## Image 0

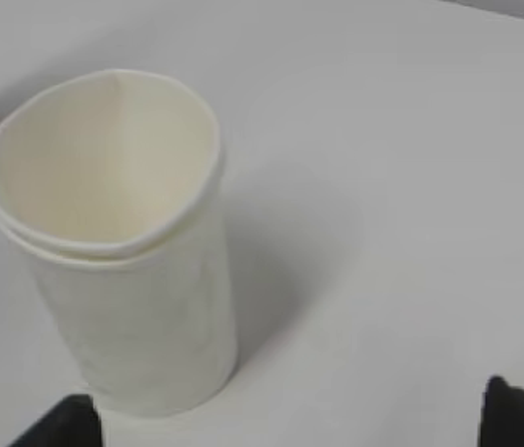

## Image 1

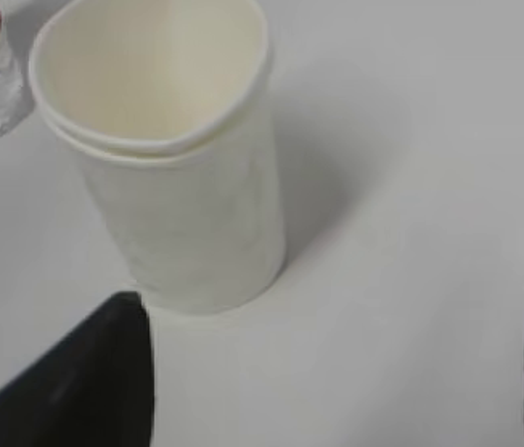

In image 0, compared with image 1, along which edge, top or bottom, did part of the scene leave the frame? bottom
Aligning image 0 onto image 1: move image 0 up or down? up
